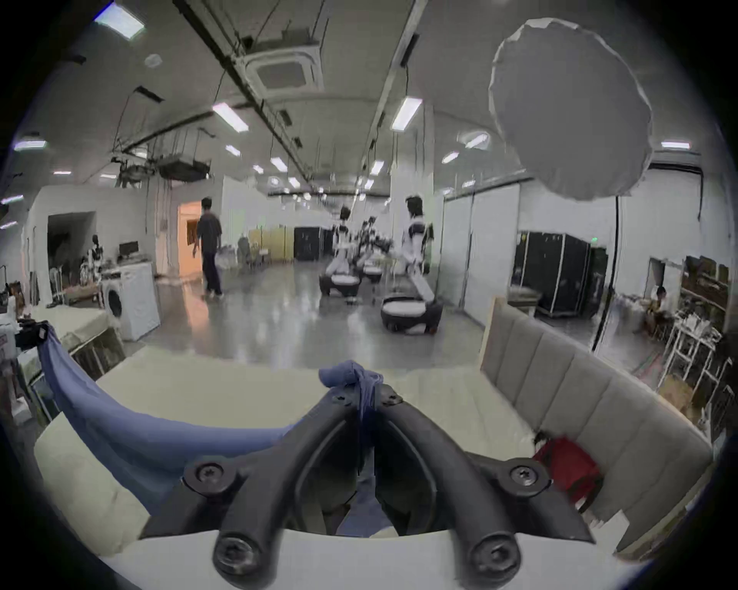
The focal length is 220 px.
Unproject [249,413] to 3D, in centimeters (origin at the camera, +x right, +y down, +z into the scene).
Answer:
(-43.3, 42.9, 63.9)

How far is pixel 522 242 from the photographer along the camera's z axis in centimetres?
352.2

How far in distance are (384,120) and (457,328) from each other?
242.75 inches

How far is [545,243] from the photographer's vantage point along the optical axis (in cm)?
292.3

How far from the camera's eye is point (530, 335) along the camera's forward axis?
2.194 feet

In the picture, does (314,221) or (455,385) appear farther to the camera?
(314,221)

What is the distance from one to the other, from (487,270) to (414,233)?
45.59 inches

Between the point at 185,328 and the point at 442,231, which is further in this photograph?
the point at 442,231

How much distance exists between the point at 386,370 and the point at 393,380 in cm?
8.8

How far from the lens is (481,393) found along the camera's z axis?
80.4 centimetres

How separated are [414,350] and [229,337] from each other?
204.6 cm

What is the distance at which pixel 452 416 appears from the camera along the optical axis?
2.263ft

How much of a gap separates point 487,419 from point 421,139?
21.128 feet

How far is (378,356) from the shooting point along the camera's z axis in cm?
200.1

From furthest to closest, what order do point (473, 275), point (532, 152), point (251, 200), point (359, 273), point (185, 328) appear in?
point (251, 200) → point (359, 273) → point (473, 275) → point (185, 328) → point (532, 152)

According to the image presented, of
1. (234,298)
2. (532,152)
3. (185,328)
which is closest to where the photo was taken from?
(532,152)

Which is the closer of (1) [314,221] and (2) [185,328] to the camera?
(2) [185,328]

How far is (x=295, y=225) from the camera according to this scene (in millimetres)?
7147

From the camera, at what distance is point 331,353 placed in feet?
6.635

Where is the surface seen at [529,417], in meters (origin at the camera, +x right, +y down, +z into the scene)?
(0.594, 0.453, 0.584)

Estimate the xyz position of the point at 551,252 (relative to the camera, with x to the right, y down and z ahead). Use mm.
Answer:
(3075, -727, 2808)

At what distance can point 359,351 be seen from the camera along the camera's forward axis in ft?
6.838

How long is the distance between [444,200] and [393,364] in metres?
3.295
